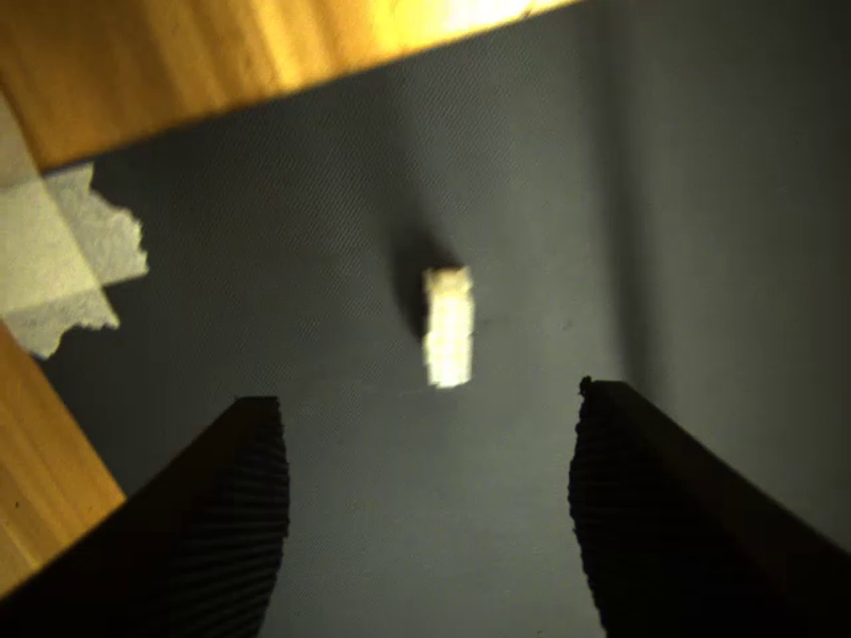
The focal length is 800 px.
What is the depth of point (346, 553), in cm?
28.5
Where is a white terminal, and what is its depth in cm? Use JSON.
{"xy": [450, 326], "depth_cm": 24.1}
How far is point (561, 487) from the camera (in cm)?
27.8
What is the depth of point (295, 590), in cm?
28.9
